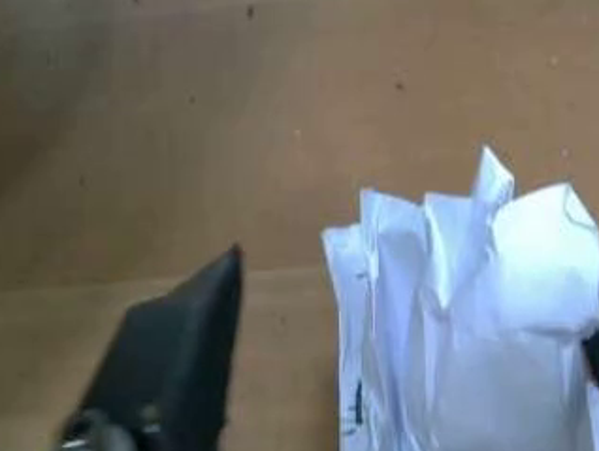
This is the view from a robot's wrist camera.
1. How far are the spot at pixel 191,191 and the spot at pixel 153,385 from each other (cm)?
Looks like 15.9 cm.
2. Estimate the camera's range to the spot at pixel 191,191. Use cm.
Looks like 25.0 cm.
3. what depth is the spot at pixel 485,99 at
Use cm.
Looks like 25.1 cm.
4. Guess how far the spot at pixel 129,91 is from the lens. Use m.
Maybe 0.294 m.
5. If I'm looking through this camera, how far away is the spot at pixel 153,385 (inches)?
It's roughly 3.7 in from the lens.
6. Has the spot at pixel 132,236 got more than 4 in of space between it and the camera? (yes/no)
yes
